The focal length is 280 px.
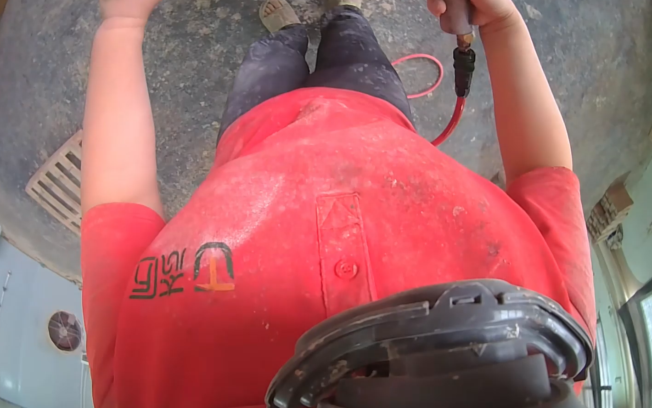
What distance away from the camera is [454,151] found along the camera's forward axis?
153.4cm

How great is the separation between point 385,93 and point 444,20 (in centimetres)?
20.9

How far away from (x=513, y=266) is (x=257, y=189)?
0.17 m

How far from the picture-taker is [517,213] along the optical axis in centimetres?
18.7

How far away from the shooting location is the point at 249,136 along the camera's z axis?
34.0 centimetres

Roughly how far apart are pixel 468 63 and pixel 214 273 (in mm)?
349

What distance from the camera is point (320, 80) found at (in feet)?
1.55

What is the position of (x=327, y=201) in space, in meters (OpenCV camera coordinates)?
(0.001, -0.002, 0.181)

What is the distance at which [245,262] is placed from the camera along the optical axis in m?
0.15

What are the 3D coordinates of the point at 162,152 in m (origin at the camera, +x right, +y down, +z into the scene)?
(-0.866, -0.278, 1.305)

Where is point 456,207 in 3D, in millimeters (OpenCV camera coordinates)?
(84, 2, 170)

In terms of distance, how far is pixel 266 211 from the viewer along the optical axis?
0.548ft

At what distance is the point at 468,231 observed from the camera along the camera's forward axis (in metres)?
0.16

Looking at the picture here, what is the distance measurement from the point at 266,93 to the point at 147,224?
32.8cm

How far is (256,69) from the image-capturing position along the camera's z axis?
1.757 feet

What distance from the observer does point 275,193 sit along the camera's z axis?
0.569 feet

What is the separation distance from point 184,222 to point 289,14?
0.94 metres

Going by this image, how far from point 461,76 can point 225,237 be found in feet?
1.09
